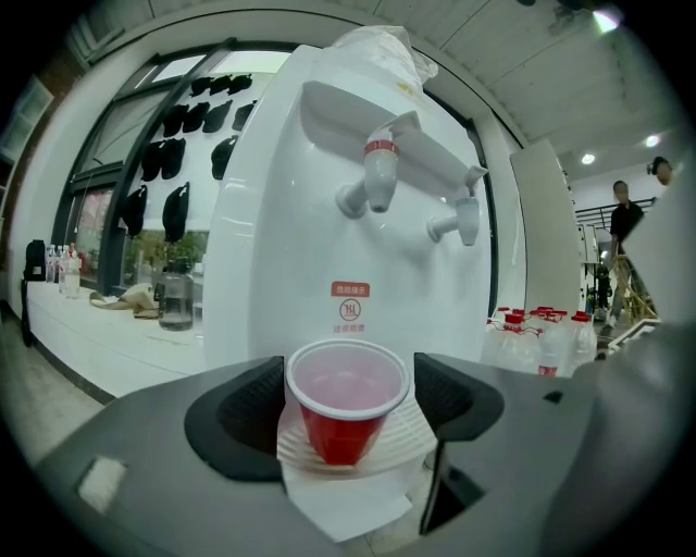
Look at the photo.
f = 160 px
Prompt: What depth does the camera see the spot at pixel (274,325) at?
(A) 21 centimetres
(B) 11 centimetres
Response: B

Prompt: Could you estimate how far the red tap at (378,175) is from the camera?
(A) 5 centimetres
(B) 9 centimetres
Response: B

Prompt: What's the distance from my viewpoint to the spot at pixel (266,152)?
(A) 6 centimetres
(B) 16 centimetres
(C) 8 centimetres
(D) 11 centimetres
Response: C

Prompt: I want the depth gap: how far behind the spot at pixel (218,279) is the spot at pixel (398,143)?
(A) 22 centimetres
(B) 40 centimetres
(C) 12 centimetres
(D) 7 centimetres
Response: D

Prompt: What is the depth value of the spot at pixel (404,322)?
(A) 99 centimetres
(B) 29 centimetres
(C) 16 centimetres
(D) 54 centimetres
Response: C

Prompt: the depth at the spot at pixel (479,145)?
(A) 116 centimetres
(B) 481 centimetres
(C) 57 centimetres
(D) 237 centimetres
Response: A

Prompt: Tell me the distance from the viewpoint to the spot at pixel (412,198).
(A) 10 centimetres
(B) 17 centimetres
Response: B

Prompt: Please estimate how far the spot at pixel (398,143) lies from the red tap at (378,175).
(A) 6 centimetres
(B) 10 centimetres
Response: B

